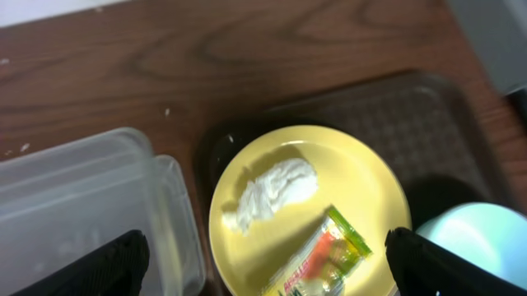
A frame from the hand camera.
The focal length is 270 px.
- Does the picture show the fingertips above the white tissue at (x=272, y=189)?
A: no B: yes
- A
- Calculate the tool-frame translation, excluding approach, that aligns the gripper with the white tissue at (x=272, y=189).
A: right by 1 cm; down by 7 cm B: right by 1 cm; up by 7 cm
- A
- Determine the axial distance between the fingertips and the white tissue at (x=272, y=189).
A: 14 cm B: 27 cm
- A
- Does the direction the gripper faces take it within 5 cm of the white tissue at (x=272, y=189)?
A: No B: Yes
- A
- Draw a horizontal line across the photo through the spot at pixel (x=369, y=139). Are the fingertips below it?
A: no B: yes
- B
